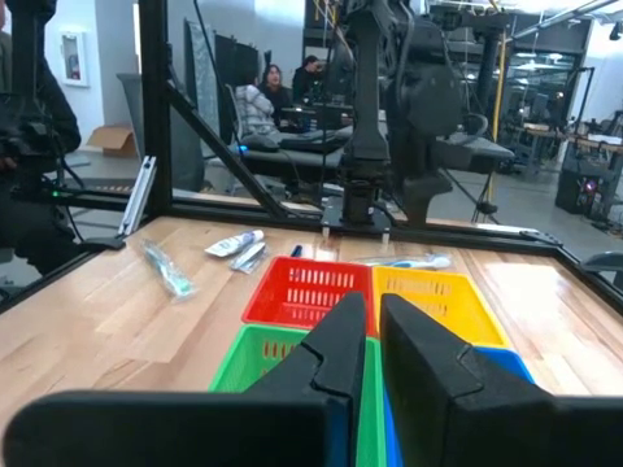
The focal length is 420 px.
**Question:** In this picture, the yellow basket at (441, 292) is left of the gripper or right?
**Answer:** Right

**Question:** Along the approach axis only, how far from the fingertips to the yellow basket at (441, 292)?
**Answer:** 13.4 inches

**Question:** Robot, how far forward along the gripper's axis is the red basket at (304, 286) from your fingertips?
**Answer:** 13.5 inches

**Question:** to reach the red basket at (304, 286) do the jaws go right?
**Answer:** No

